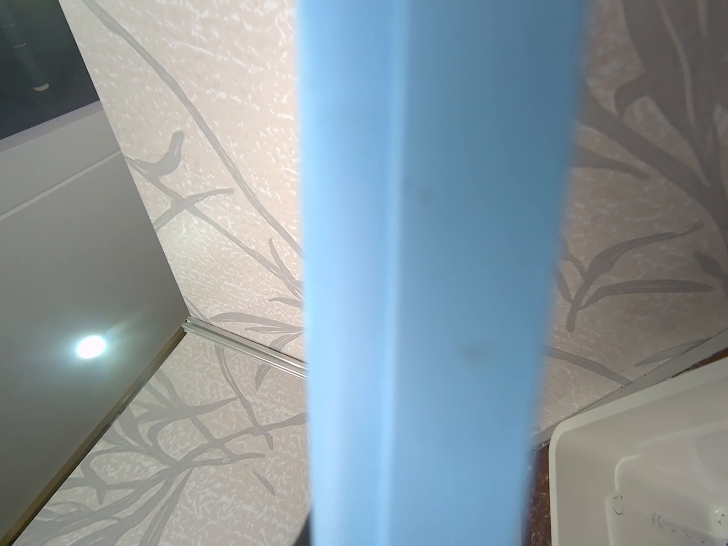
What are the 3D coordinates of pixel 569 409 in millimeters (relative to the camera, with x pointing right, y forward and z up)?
(426, 621, -264)

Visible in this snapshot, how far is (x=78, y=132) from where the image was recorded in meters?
1.486

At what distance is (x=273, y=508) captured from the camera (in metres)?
0.676

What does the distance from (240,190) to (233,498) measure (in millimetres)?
614

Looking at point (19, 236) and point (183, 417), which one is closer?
point (183, 417)

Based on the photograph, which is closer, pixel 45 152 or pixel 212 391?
pixel 212 391

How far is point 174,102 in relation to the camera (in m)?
0.452

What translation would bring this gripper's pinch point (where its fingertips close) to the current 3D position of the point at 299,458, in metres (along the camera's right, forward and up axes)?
(-0.155, 0.646, -0.366)

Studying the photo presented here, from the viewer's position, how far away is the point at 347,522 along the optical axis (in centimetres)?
6.0

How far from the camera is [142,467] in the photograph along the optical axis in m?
0.684

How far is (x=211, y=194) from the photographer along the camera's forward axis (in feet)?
1.808

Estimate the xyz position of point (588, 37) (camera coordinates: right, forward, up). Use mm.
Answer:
(204, 274, 200)

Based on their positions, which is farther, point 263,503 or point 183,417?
point 183,417

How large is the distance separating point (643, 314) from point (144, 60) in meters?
0.769

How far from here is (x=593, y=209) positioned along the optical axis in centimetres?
36.6

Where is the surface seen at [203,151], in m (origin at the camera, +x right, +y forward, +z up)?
(-0.253, 0.495, 0.179)

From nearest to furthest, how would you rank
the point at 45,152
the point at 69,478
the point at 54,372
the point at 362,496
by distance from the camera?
the point at 362,496 → the point at 69,478 → the point at 45,152 → the point at 54,372

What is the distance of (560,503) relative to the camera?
32.3cm

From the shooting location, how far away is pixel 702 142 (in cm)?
29.2

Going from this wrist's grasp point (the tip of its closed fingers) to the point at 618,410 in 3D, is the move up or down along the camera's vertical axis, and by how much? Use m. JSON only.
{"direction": "down", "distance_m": 0.076}

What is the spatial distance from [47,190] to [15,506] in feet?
5.273

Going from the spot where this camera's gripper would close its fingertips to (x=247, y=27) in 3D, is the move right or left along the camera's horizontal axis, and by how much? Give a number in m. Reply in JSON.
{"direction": "left", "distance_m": 0.135}

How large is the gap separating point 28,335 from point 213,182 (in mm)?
1761

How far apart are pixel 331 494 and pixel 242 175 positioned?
1.688 feet

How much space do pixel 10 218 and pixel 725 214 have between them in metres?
2.158

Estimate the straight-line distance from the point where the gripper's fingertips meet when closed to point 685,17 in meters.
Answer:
0.394

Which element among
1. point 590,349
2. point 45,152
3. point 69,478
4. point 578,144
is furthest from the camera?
point 45,152
